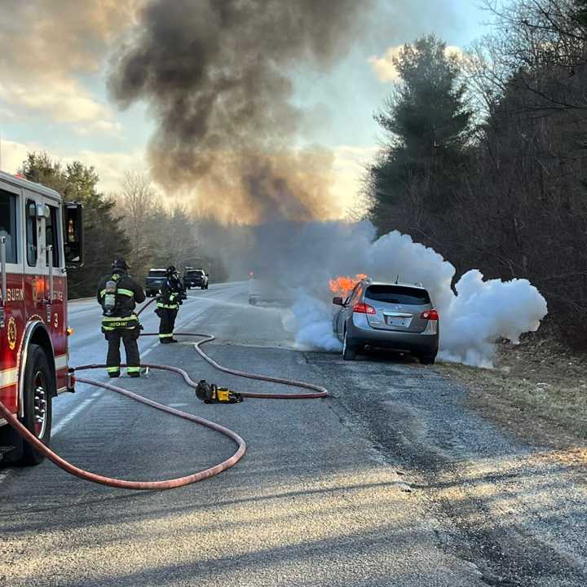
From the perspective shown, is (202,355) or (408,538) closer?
(408,538)

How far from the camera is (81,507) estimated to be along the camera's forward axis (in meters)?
4.61

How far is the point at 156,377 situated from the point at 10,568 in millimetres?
7014

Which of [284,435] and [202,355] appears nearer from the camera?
[284,435]

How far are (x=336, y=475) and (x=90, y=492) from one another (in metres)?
1.87

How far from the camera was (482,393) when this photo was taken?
386 inches

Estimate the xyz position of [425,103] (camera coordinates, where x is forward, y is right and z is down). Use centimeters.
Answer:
(3200, 621, -894)

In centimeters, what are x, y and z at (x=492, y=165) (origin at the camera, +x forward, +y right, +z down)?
(2377, 695, -450)

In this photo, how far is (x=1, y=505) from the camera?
15.2 feet

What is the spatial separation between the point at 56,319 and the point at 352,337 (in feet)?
23.0

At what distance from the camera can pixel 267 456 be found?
593cm

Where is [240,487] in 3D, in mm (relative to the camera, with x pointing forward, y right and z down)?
(5039, -396, 1444)

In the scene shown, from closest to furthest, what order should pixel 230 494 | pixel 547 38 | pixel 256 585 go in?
pixel 256 585, pixel 230 494, pixel 547 38

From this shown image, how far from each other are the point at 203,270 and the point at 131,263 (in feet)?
26.2

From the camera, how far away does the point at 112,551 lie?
384 cm

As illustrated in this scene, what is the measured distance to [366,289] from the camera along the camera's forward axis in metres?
12.9

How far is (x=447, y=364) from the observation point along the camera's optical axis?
13.4 m

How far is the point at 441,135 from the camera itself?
103ft

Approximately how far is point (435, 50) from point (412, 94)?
2.99 m

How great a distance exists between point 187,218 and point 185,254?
16.0m

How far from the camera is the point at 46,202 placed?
6.46 meters

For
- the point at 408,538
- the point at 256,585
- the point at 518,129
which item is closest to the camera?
the point at 256,585

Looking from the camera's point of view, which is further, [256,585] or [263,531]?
[263,531]
